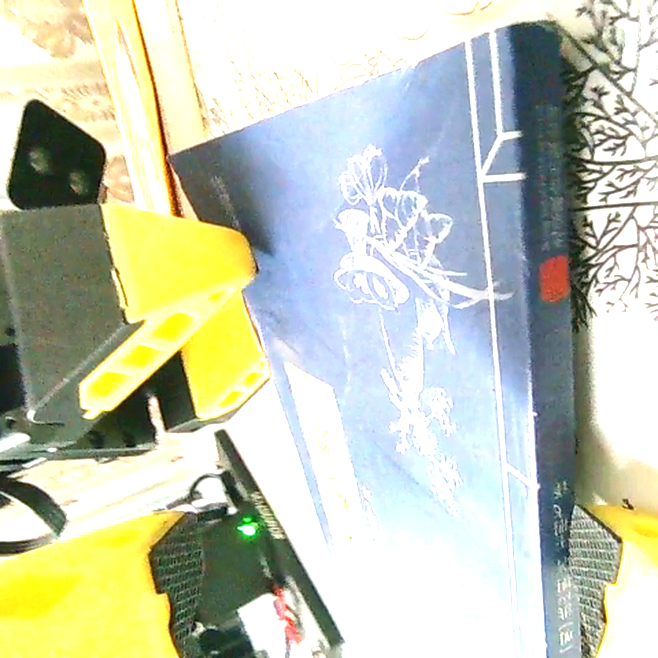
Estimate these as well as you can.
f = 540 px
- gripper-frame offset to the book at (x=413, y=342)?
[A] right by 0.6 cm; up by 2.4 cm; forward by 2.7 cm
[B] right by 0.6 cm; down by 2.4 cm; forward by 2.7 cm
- [A] right by 0.6 cm; up by 2.4 cm; forward by 2.7 cm
